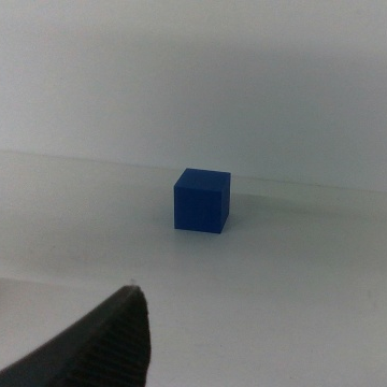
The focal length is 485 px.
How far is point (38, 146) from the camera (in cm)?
68.4
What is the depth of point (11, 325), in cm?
36.9
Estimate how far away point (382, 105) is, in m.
0.607
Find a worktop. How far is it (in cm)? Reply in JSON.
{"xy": [358, 281], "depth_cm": 45.7}
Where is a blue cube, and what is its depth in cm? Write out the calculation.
Pixel: (202, 201)
Edges: (197, 230), (204, 170)
Size in pixels = √((204 − 197)² + (230 − 170)²) = 60 px
Real size ≈ 6.7 cm
Depth = focal length × real size ÷ size in pixels = 485 × 6.7 ÷ 60 = 54.2 cm
